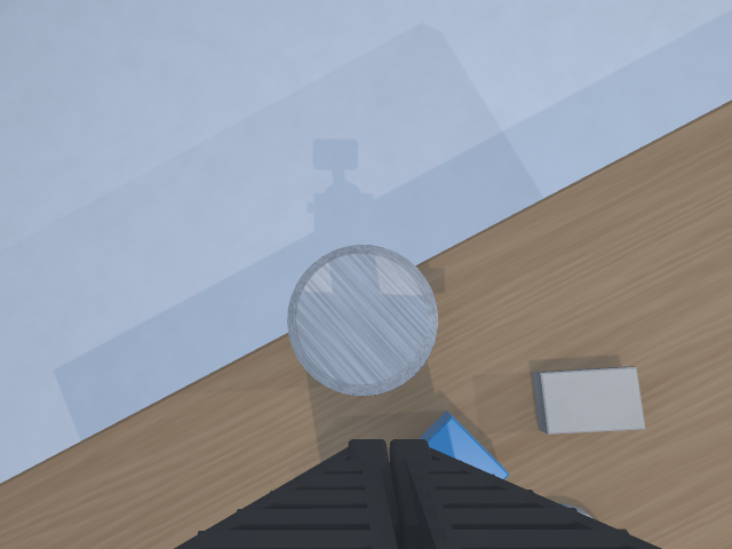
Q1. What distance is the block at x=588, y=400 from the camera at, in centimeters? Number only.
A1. 29.4

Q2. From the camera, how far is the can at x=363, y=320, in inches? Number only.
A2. 7.7

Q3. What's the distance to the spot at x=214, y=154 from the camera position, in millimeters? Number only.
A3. 1175

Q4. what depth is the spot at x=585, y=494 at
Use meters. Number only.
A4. 0.308

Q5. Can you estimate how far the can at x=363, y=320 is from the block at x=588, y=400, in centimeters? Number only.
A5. 15.7

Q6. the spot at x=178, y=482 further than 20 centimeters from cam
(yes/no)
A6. yes

